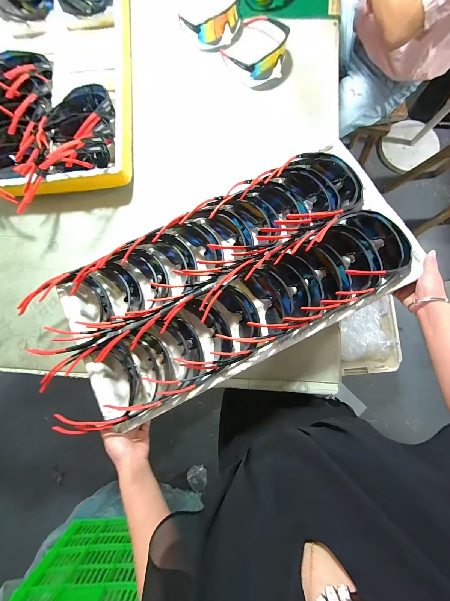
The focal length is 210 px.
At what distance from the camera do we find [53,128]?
0.532 meters

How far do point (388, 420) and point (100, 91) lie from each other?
1.831 m

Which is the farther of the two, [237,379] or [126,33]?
[126,33]

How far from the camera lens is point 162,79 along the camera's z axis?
601mm

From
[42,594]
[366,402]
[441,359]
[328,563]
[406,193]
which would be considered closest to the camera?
[328,563]

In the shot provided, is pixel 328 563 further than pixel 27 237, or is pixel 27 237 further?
pixel 27 237

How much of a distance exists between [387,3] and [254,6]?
0.339 metres

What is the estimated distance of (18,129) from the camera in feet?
1.675

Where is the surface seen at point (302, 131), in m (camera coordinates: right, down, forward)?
(0.202, -0.440, 0.560)

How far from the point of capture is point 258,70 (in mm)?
559

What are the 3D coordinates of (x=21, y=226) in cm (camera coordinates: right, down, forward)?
(-52.8, -19.2, 55.8)

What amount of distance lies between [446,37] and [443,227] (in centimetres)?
116.6

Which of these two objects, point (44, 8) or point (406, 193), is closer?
point (44, 8)

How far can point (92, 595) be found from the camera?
2.046ft

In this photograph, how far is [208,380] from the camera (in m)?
0.413

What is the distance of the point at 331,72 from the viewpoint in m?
0.570

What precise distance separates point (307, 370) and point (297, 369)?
0.069 ft

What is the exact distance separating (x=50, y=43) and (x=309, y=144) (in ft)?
2.569

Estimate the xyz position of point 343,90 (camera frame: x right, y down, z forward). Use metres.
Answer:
(0.446, -0.790, 0.810)

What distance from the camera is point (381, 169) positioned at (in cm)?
140.5

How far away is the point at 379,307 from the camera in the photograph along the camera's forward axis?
3.412ft

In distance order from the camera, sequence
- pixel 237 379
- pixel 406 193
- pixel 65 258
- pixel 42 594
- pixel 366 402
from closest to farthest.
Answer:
pixel 237 379, pixel 65 258, pixel 42 594, pixel 366 402, pixel 406 193

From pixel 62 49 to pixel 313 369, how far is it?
1.079m
